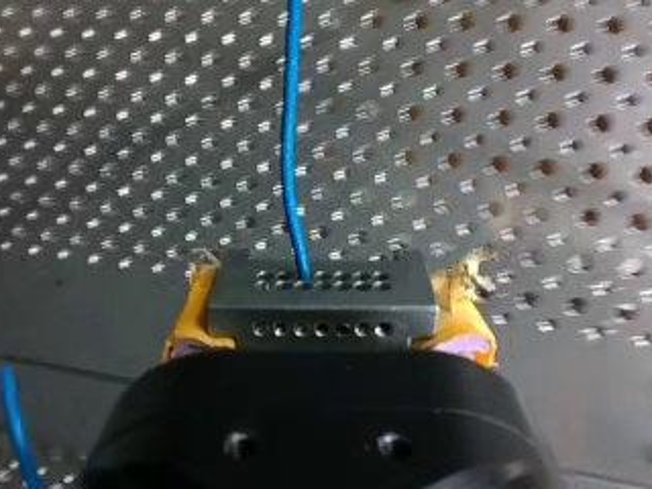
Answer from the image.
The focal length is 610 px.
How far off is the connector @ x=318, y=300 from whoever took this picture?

11.5 cm

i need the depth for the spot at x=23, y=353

36.7 cm

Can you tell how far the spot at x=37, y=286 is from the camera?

35.6 cm

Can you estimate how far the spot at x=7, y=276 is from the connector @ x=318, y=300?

31.0 cm

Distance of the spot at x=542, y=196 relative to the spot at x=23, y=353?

30.7 cm

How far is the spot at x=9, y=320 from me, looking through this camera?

36.6 cm

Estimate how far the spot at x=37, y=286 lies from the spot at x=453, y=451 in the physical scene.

33.9 cm

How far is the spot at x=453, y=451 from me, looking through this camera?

7.2 cm

